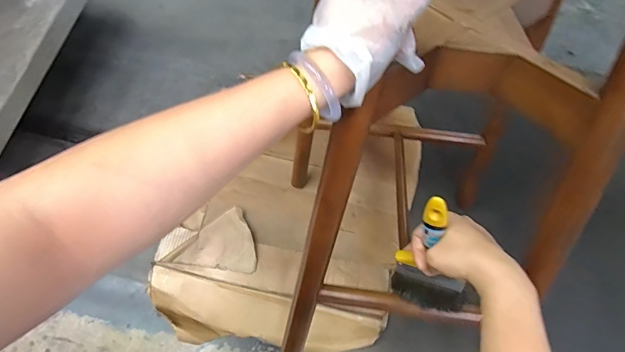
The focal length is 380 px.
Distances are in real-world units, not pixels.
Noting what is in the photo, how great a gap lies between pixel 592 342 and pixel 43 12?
194.3 centimetres

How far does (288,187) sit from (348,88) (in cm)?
74.2

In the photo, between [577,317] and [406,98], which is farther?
[577,317]

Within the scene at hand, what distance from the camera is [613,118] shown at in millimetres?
358

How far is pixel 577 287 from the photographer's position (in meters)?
1.179

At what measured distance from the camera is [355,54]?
0.951ft

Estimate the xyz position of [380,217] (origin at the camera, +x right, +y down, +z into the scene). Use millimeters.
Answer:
(177, 107, 982)

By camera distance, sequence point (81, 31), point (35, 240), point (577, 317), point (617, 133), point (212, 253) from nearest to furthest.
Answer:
point (35, 240) → point (617, 133) → point (212, 253) → point (577, 317) → point (81, 31)

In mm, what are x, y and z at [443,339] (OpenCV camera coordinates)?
(303, 378, 875)

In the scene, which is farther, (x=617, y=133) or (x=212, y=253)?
(x=212, y=253)

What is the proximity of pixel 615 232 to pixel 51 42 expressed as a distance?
187.5 centimetres

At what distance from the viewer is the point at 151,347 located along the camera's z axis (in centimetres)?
127.3

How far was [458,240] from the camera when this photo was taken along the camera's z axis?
0.415 metres

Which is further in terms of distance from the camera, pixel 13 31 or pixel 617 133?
pixel 13 31

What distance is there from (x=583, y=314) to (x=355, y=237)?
2.438 ft

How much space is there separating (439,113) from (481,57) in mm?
696

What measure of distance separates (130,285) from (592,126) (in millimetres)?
1381

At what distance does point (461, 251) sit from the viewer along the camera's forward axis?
40.8 cm

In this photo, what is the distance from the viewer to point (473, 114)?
104.5 centimetres

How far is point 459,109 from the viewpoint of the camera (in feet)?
3.484

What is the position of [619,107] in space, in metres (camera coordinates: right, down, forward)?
(0.286, -0.064, 0.351)

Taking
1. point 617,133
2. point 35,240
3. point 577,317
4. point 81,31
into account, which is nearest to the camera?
point 35,240

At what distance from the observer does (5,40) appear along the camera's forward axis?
122.1cm
